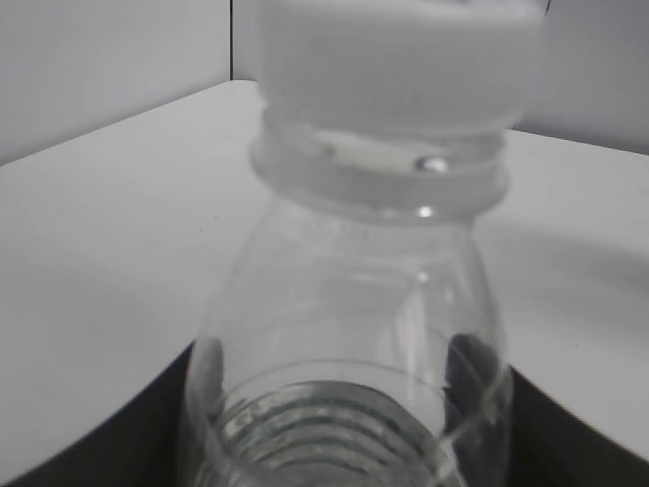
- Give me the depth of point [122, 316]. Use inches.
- 10.8 inches
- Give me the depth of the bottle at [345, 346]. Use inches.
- 10.7 inches
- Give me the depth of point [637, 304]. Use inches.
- 13.2 inches
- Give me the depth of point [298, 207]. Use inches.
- 15.5 inches
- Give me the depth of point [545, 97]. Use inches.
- 23.6 inches
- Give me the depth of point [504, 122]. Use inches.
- 24.3 inches
